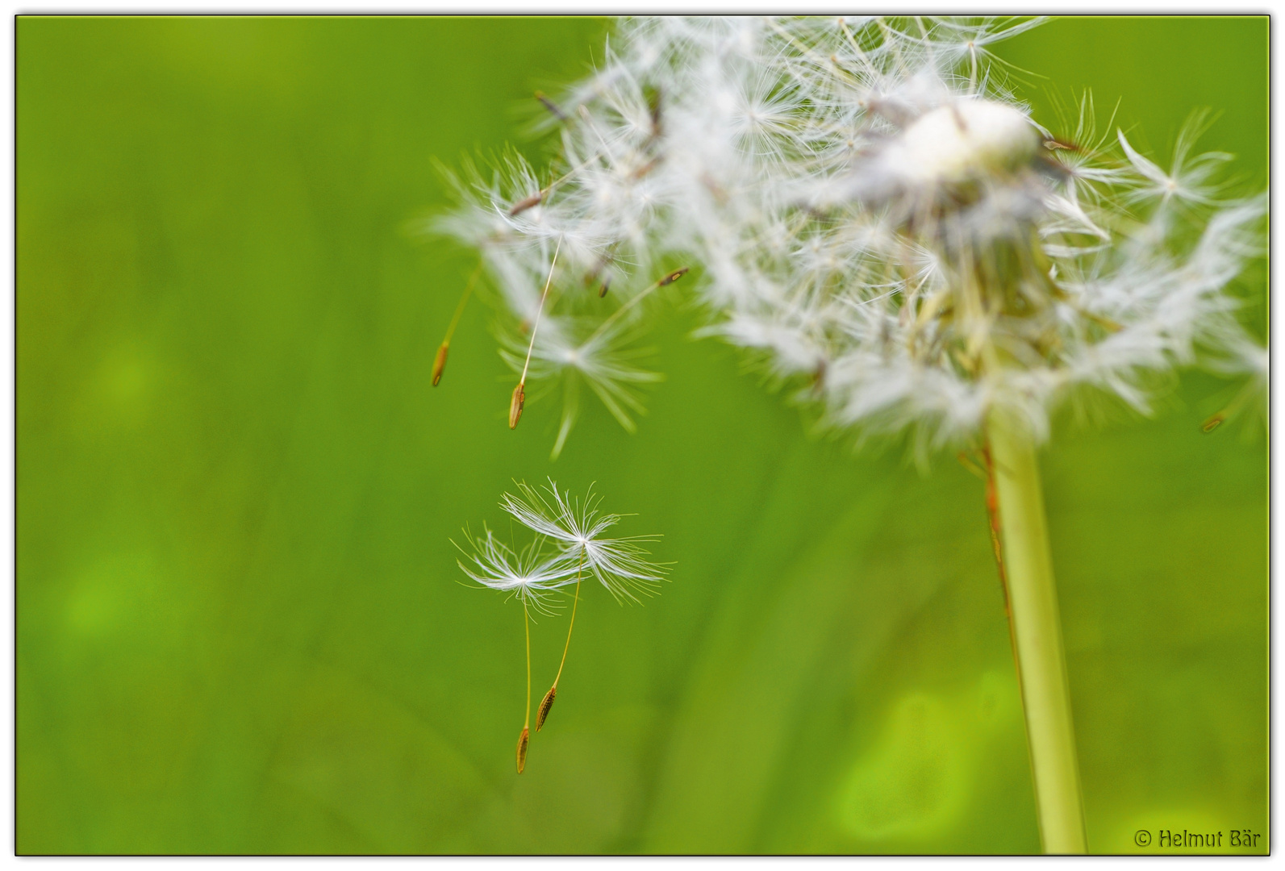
From this vantage point, how far off is the green stem at (1037, 640)?
~0.093 m
Please estimate how far point (1096, 451) lies from the green stem at (1037, 640).
~0.050 m
In this photo, does point (890, 456) lie less than 0.09 m from the point the shot was taken from? True or false?
false
At what distance from the camera does point (1104, 689) appear?
~0.134 m
Depth to point (1096, 451), please.
~0.136 m
